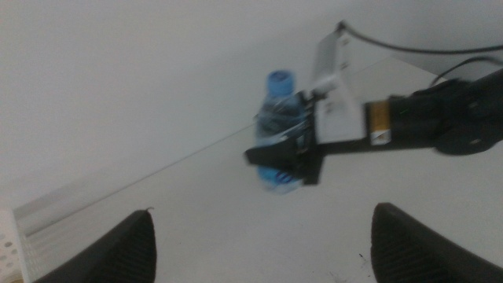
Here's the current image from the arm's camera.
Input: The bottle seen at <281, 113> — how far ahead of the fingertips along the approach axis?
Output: 11.6 inches
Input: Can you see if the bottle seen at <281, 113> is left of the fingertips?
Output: no
